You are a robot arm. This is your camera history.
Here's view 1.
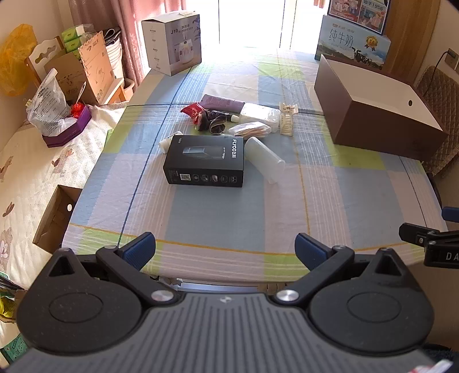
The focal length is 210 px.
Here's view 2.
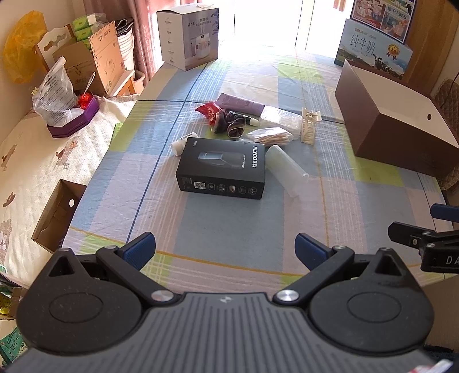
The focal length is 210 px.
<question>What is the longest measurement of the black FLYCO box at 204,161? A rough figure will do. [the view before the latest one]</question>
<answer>13 cm</answer>
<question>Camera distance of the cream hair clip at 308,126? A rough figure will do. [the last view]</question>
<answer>39 cm</answer>
